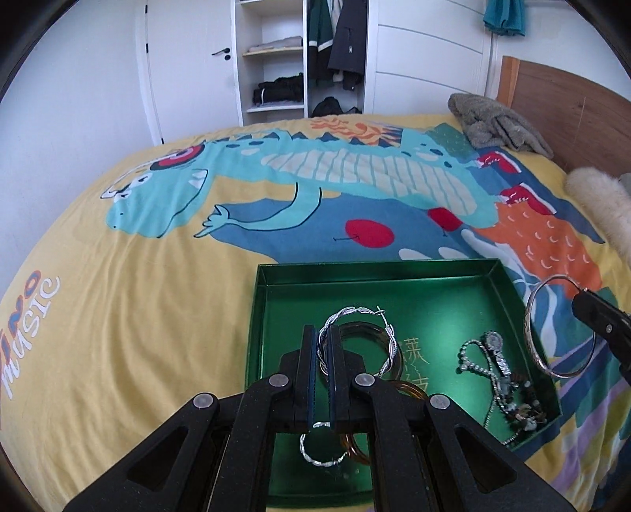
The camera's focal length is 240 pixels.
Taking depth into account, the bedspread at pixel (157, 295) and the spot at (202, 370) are 120 mm apart.
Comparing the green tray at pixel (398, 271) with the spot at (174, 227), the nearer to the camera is the green tray at pixel (398, 271).
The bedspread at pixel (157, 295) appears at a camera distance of 248 mm.
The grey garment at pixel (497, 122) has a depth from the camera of 461 mm.
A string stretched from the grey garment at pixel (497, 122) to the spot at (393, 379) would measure 729 mm.
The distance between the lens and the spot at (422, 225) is 327 mm.
